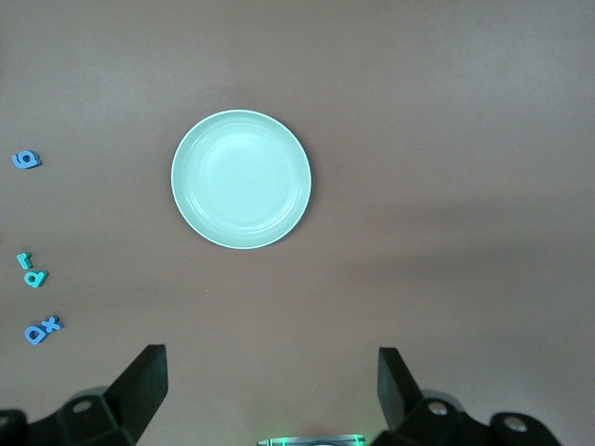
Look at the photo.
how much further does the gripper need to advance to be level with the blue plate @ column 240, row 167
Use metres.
0.376 metres
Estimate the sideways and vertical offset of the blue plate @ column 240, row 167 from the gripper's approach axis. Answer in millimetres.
Left 73 millimetres, then up 100 millimetres
